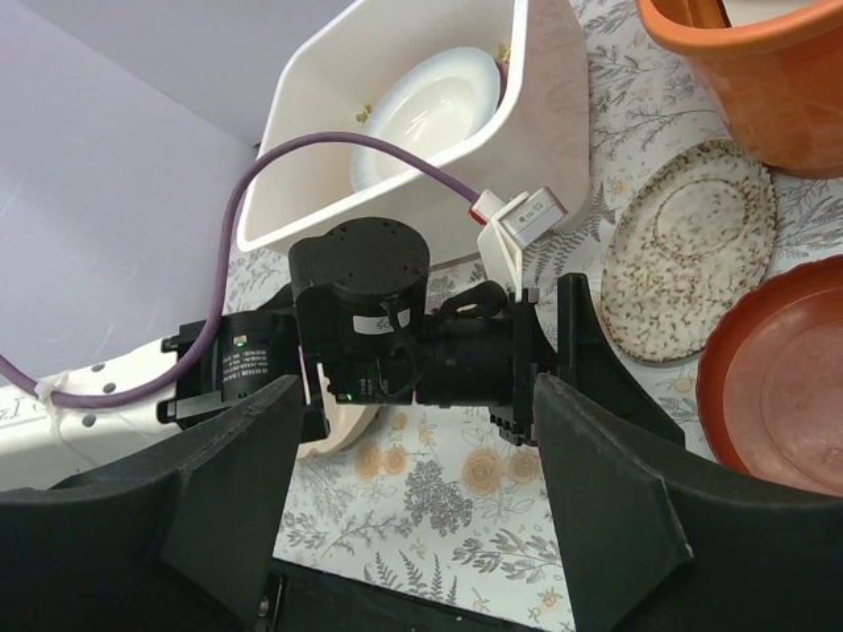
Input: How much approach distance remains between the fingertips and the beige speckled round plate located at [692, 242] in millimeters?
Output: 213
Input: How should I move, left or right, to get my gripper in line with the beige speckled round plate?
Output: right
